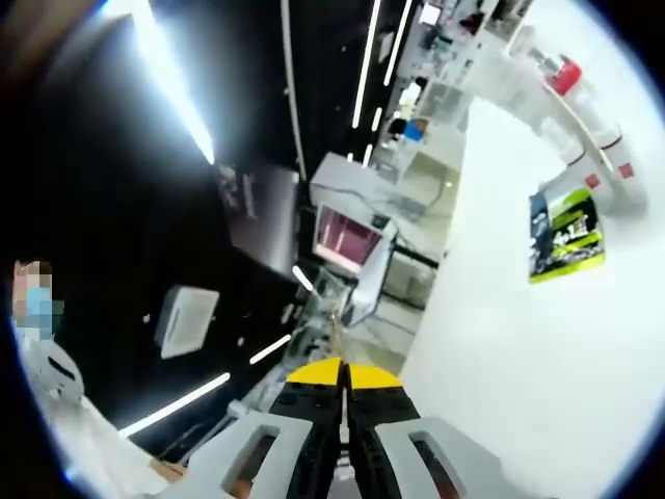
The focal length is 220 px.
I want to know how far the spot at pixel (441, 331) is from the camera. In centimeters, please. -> About 38.6cm
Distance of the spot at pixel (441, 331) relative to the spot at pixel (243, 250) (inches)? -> About 38.0in
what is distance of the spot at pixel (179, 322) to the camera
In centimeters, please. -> About 185.8cm
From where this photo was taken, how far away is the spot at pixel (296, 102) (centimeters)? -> About 259.7cm
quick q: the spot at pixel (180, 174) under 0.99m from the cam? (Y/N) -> N
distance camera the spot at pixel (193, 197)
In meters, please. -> About 1.875m
